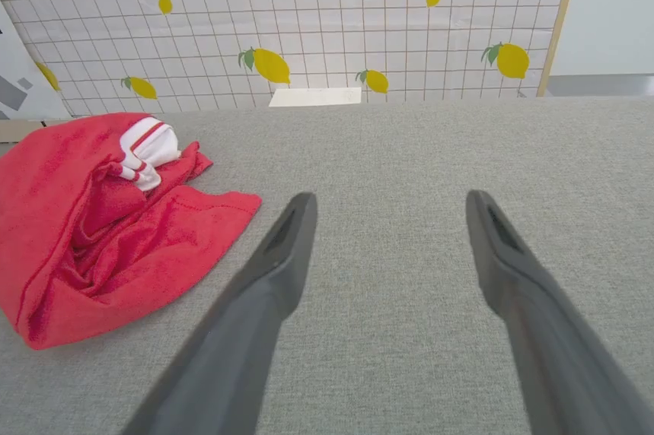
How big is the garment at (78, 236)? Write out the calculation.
Real size ≈ 15.8 cm
Endpoints: (3, 309), (177, 144)
Size in pixels = √((177 − 3)² + (309 − 144)²) = 240 px
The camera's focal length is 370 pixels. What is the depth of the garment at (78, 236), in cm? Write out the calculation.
Distance = focal length × real size ÷ size in pixels = 370 × 15.8 ÷ 240 = 24.4 cm
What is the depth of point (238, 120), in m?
0.42
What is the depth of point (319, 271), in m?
0.24
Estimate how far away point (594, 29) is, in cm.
105.4
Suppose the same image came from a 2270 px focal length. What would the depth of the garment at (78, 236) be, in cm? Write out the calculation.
Distance = focal length × real size ÷ size in pixels = 2270 × 15.8 ÷ 240 = 149.4 cm
